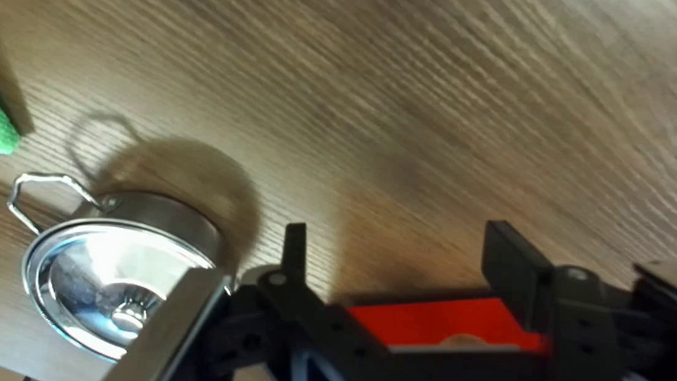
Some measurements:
Q1. From where this photo was taken, how far away is the spot at pixel x=500, y=186?
A1. 0.200 m

Q2. From where this photo was taken, how far away is the spot at pixel x=97, y=105?
A2. 0.187 m

Q3. From where this photo was taken, how far away is the spot at pixel x=14, y=219?
A3. 0.224 m

Q4. From where this photo was taken, how far away is the spot at pixel x=619, y=147?
A4. 0.186 m

Q5. From where this photo was taken, how far away is the spot at pixel x=376, y=224?
A5. 0.216 m

Q6. From where this photo was taken, how far away is the spot at pixel x=2, y=30?
A6. 0.171 m

